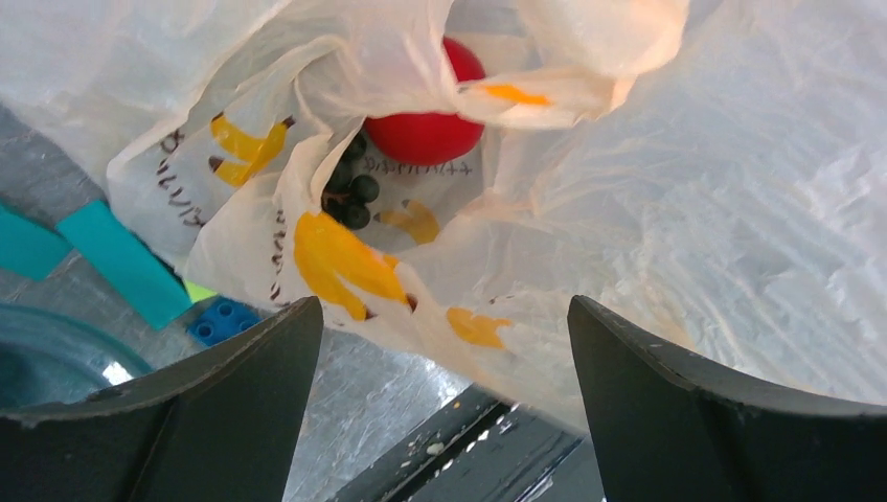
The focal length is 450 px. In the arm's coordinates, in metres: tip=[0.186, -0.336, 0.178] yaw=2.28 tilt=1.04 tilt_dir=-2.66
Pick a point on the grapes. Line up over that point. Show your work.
Grapes: at (349, 190)
Where the gripper would land: (355, 308)
Error right in the picture ≈ -0.010 m
Error up in the picture ≈ 0.072 m
Picture right, in the arm's axes = (cos(yaw), sin(yaw)) = (cos(2.28), sin(2.28)) = (-0.651, 0.759)
Picture up, in the arm's axes = (-sin(yaw), cos(yaw)) = (-0.759, -0.651)
Move = error right × picture right + error up × picture up = -0.010 × (-0.651, 0.759) + 0.072 × (-0.759, -0.651) = (-0.048, -0.054) m
New position = tip + move = (0.186, -0.336) + (-0.048, -0.054) = (0.138, -0.390) m
Length of the move = √((-0.048)² + (-0.054)²) = 0.072 m
Lined up to begin with (within 0.02 m)? 0.072 ≥ 0.02, so no
